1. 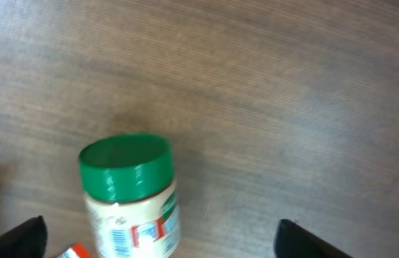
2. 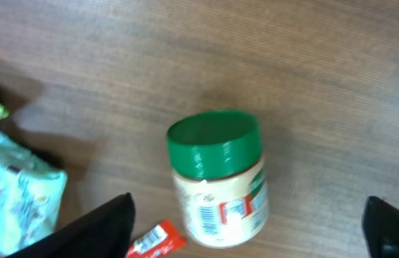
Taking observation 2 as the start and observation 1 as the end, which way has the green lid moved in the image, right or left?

left

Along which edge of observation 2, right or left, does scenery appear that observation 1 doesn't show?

left

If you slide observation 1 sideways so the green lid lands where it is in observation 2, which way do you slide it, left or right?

right

